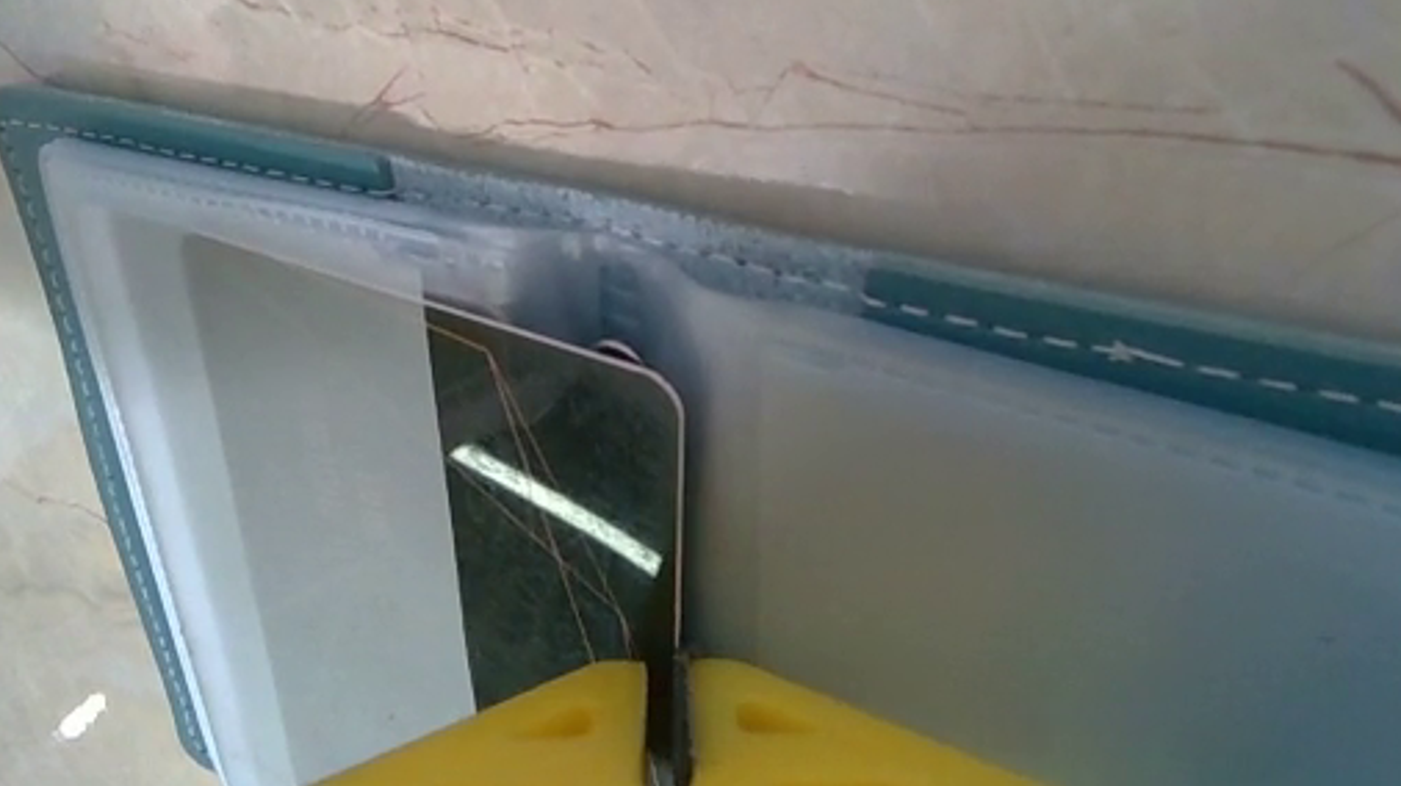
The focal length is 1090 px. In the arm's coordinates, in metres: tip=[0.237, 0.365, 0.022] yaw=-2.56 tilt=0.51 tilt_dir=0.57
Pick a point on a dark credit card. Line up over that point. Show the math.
Dark credit card: at (568, 499)
Spot straight below the gripper: (724, 636)
Error right in the picture ≈ -0.010 m
Error up in the picture ≈ 0.018 m
Picture right, in the arm's axes = (cos(yaw), sin(yaw)) = (cos(-2.56), sin(-2.56)) = (-0.836, -0.549)
Picture up, in the arm's axes = (-sin(yaw), cos(yaw)) = (0.549, -0.836)
Move = error right × picture right + error up × picture up = -0.010 × (-0.836, -0.549) + 0.018 × (0.549, -0.836) = (0.018, -0.010) m
Goal = tip + move = (0.237, 0.365) + (0.018, -0.010) = (0.255, 0.355) m
Length of the move = √(0.018² + (-0.010)²) = 0.021 m
Lined up before moving (within 0.02 m)? 0.021 ≥ 0.02, so no
